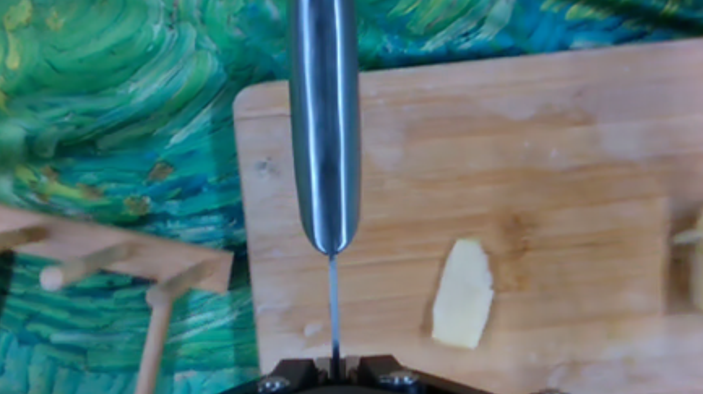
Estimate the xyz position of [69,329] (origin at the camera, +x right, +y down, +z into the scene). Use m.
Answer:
(-0.155, 0.073, 0.403)

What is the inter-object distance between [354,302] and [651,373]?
160 mm

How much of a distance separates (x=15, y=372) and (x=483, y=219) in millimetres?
269

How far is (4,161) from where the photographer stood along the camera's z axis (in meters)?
0.396

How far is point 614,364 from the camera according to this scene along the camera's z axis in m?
0.391

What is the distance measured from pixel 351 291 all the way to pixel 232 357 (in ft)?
0.246

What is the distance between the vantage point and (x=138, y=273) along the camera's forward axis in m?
0.384

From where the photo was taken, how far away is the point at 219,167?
392 millimetres

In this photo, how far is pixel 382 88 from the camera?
1.257ft

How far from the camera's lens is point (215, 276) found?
39.2 centimetres

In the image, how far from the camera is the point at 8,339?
40.5 centimetres

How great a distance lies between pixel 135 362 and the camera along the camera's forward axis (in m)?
0.403

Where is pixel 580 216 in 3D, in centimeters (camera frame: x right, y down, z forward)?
(12.0, 1.0, 38.5)

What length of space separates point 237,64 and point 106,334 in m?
0.164

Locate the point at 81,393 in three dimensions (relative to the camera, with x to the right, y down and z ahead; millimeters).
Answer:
(-148, 108, 406)

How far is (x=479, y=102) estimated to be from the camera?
38.2cm

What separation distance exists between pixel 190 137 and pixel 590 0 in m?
0.223

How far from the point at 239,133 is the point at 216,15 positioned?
0.213 ft
